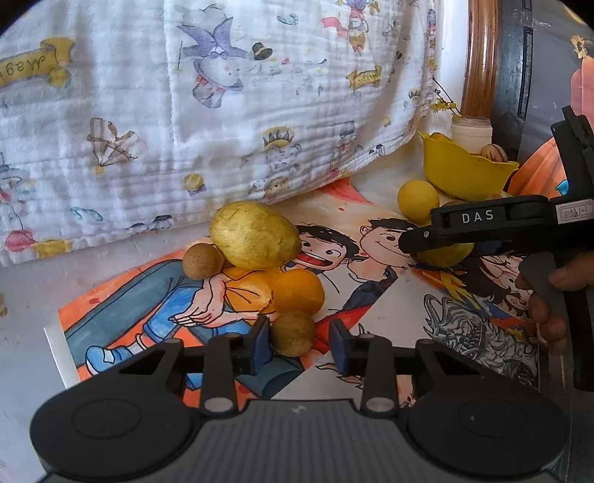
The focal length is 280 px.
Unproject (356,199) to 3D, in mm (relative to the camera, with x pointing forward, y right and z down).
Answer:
(364, 77, -79)

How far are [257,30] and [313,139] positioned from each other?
117 mm

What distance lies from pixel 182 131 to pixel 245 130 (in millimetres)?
49

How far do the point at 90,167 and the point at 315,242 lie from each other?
20.7cm

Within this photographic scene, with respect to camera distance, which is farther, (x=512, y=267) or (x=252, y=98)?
(x=512, y=267)

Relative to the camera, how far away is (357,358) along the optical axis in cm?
9.5

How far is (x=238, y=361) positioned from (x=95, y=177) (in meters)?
0.131

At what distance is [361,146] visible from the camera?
32.3 cm

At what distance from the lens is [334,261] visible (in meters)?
0.244

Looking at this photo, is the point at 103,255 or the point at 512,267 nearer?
the point at 103,255

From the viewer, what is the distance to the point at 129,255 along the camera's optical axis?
183mm

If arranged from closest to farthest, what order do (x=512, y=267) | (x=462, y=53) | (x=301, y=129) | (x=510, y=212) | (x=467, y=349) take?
(x=510, y=212)
(x=467, y=349)
(x=301, y=129)
(x=512, y=267)
(x=462, y=53)

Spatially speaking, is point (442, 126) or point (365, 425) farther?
point (442, 126)

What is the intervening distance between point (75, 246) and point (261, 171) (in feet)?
0.497

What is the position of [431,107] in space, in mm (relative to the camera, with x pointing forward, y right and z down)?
(439, 261, -297)

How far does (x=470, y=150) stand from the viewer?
15.30 inches

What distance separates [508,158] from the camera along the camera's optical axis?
613 mm

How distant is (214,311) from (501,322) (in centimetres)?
23.0

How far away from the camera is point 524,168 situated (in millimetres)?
589

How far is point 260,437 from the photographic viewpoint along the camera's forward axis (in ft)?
0.159

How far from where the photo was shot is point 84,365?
0.382 feet

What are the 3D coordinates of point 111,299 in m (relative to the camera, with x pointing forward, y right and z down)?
(0.159, -0.132, 0.029)

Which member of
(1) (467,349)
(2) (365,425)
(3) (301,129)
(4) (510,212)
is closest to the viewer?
(2) (365,425)
